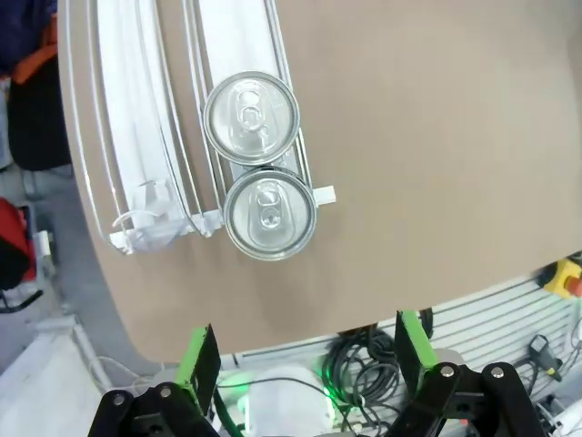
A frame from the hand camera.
Camera-wise, point column 562, row 287 or the dispenser located at column 128, row 109, which is closer? Tell me briefly.
Should be the dispenser located at column 128, row 109.
Camera-wise, point column 554, row 237 or point column 39, row 324, which is closer? Tell me briefly.
Should be point column 554, row 237.
Camera-wise, point column 64, row 361 or point column 431, row 235, which is closer? Tell me briefly.
Should be point column 431, row 235.
What's the camera depth reading for point column 94, row 216? Tell me briefly.
Somewhere near 32.5 cm.
